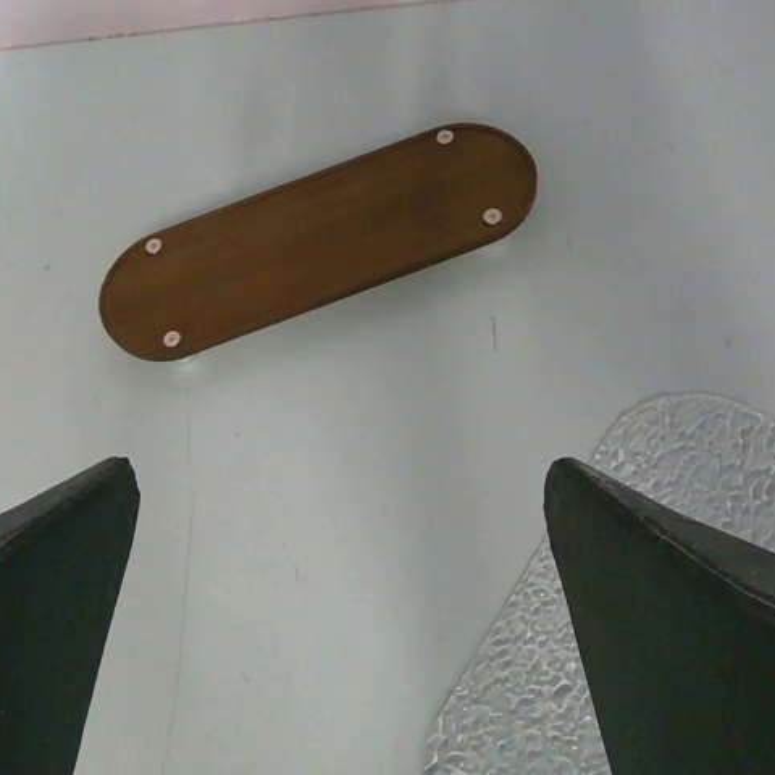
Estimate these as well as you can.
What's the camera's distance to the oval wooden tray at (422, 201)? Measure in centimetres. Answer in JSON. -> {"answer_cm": 46.1}
